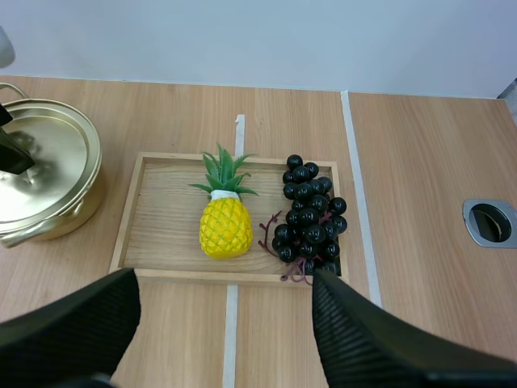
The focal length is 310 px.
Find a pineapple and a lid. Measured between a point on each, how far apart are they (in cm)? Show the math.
Pineapple: at (224, 229), depth ≈ 31.8 cm
Lid: at (60, 137), depth ≈ 35.2 cm
Difference across the image ≈ 21.6 cm
Depth difference = 35.2 - 31.8 = 3.4 cm
Total distance = √(difference across the image² + depth difference²) = √(21.6² + 3.4²) = 21.9 cm
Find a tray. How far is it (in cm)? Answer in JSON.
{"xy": [157, 244], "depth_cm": 36.8}
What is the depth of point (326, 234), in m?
0.332
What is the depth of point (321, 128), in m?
0.469
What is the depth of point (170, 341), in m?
0.329
